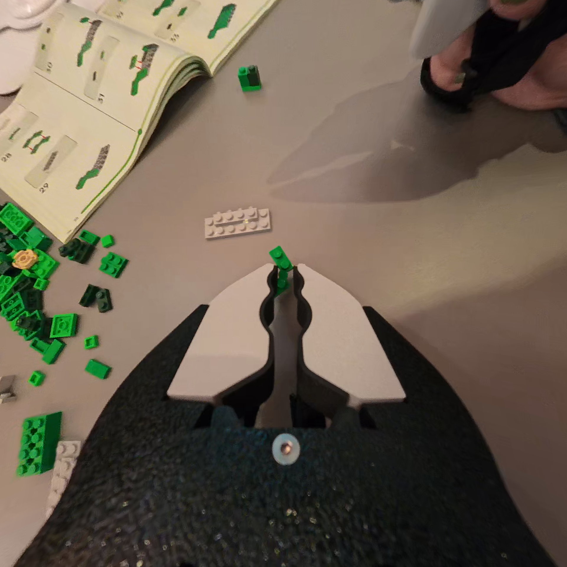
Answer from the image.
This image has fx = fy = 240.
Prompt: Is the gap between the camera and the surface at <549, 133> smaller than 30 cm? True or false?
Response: true

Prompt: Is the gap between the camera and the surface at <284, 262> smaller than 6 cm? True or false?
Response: false

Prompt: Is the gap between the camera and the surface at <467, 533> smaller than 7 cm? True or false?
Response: true

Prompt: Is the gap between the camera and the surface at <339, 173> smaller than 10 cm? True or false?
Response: false

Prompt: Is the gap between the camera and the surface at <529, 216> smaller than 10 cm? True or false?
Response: false

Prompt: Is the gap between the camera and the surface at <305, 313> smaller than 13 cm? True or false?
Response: true

